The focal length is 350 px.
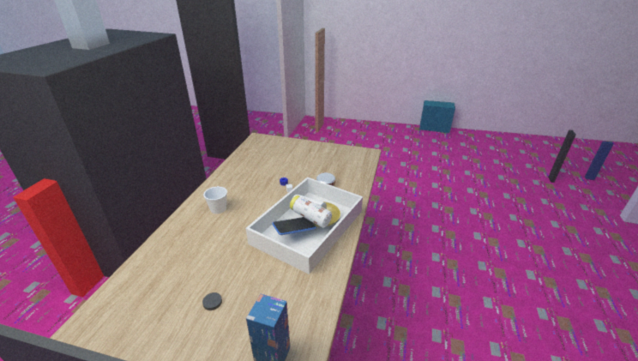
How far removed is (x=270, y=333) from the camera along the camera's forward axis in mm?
776

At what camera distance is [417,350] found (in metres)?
1.70

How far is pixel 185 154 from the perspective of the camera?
2.32m

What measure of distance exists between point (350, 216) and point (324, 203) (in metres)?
0.11

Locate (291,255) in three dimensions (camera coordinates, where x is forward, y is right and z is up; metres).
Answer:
(1.129, -0.087, -0.242)

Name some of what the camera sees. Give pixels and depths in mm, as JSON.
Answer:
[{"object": "cap", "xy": [212, 301], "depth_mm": 1028}, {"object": "phone", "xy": [293, 225], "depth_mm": 1233}, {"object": "jar", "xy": [310, 211], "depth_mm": 1221}, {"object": "box", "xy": [269, 332], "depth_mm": 775}]

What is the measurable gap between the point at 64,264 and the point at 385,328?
1682 mm

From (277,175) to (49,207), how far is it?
1.10m

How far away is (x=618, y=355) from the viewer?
65.56 inches

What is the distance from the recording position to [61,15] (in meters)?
1.65

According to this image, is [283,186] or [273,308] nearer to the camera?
[273,308]

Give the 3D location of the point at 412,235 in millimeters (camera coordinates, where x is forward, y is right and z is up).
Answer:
(2376, 648, -379)

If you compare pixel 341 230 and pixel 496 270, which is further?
pixel 496 270

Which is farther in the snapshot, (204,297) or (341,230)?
(341,230)

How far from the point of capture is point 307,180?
4.797ft

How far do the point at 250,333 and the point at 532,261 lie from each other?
2.05 meters

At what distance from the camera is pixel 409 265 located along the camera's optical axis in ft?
7.06

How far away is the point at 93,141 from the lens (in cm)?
162.2
